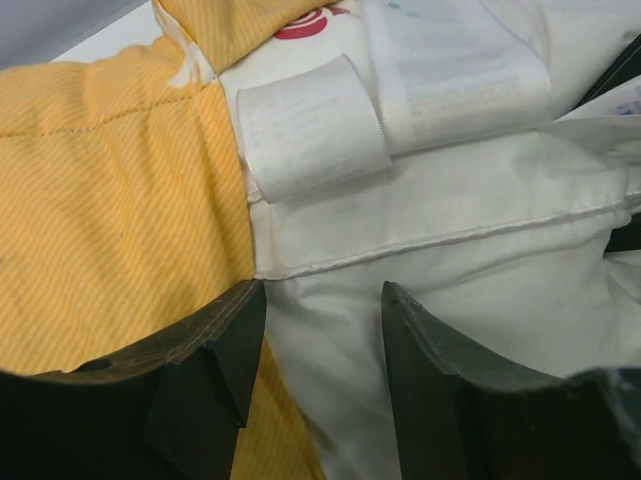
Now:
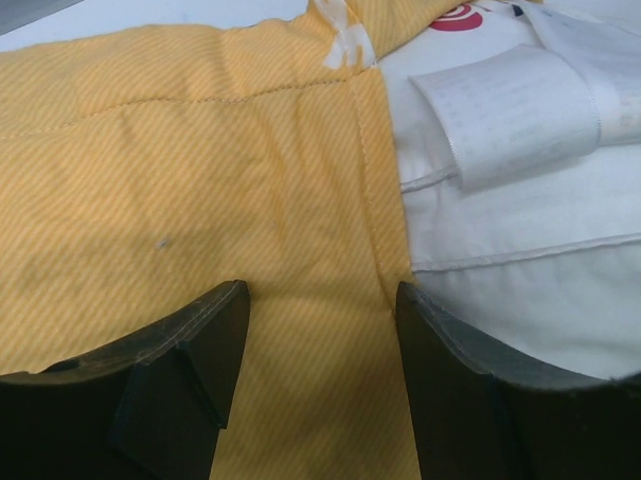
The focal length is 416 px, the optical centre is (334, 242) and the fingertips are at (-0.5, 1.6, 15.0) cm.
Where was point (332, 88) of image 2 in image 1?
[176, 106]
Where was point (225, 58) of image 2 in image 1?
[85, 90]
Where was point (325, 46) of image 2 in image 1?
[175, 66]
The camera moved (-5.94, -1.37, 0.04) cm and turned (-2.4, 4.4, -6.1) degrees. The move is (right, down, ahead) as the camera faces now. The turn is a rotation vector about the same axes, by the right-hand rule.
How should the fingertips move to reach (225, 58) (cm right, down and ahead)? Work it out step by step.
In image 1: (85, 90)
Lens distortion: small
Without the rotation = (85, 90) rotated by (2.4, -4.4, 6.1) degrees = (55, 32)
Disparity in x = 55 - 225 = -170 px
Pixels from centre = 55 - 334 = -279 px
Depth = (focal length × move right - pixels from centre × move ahead) / disparity = (416 × (-5.94) - (-279) × 0.04) / (-170) = (-2471.04 - (-11.16)) / (-170) = -2459.88 / (-170) = 14.5 cm
Right of the camera = (x - centre x) × depth / focal length = (225 - 334) × 14.5 / 416 = -3.8 cm
Down from the camera = (y - centre y) × depth / focal length = (58 - 242) × 14.5 / 416 = -6.4 cm
Offset = (right, down, depth) - fingertips = (-3.8, -6.4, 14.5) - (-0.5, 1.6, 15.0) = (-3.3, -8.0, -0.5) cm
Between the fingers? no
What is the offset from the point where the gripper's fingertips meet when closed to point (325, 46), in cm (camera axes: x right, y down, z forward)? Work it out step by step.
In image 1: (175, 66)
Lens distortion: small
Without the rotation = (175, 66) rotated by (2.4, -4.4, 6.1) degrees = (156, 20)
Disparity in x = 156 - 325 = -169 px
Pixels from centre = 156 - 334 = -178 px
Depth = (focal length × move right - pixels from centre × move ahead) / disparity = (416 × (-5.94) - (-178) × 0.04) / (-169) = (-2471.04 - (-7.12)) / (-169) = -2463.92 / (-169) = 14.6 cm
Right of the camera = (x - centre x) × depth / focal length = (325 - 334) × 14.6 / 416 = -0.3 cm
Down from the camera = (y - centre y) × depth / focal length = (46 - 242) × 14.6 / 416 = -6.9 cm
Offset = (right, down, depth) - fingertips = (-0.3, -6.9, 14.6) - (-0.5, 1.6, 15.0) = (0.2, -8.5, -0.4) cm
Between the fingers? no
